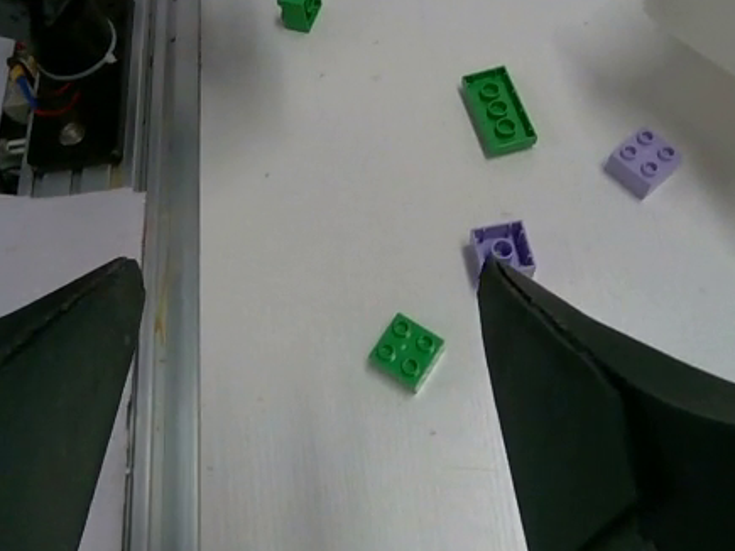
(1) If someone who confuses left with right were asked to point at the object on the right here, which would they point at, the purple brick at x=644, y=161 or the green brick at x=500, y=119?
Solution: The green brick.
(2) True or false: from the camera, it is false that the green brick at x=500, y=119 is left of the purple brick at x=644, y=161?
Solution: False.
